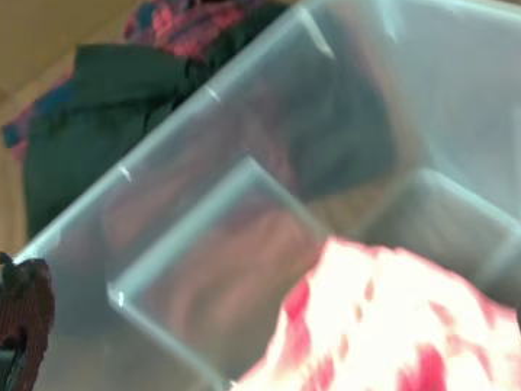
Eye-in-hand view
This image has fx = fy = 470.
### Which is closer to the fingertips of the gripper in this image, the black garment @ [134, 80] or the plaid cloth @ [192, 9]?
black garment

### From the camera's view, is the gripper positioned to the right of the container @ [479, 131]? Return a boolean.
False

### Tell me whether the container @ [479, 131] has to head closer to the camera or farther from the camera to reach the black garment @ [134, 80].
farther

### Does the plaid cloth @ [192, 9] need to move down or up in the image so that it reaches the container @ [479, 131]?
down

